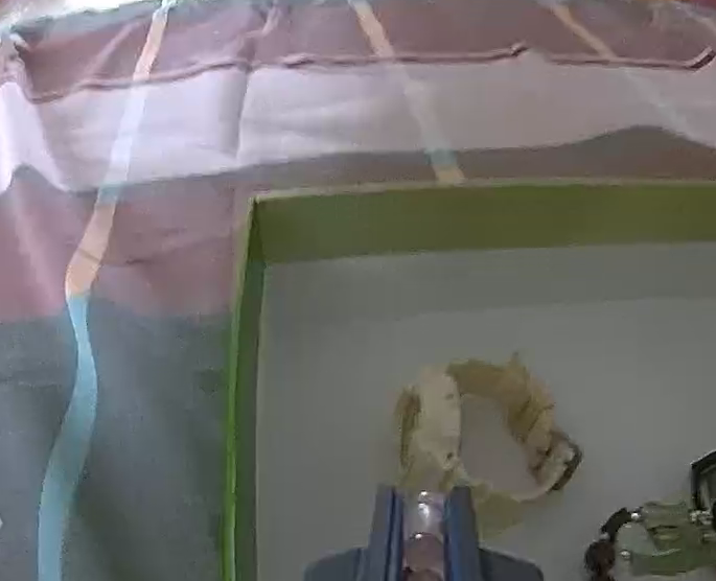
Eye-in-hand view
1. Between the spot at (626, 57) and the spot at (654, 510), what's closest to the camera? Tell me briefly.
The spot at (654, 510) sits closer.
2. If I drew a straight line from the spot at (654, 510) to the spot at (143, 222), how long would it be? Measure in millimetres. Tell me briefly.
Roughly 301 millimetres.
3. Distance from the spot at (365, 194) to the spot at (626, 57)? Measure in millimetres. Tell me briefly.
About 403 millimetres apart.
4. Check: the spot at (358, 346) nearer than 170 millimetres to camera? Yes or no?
no
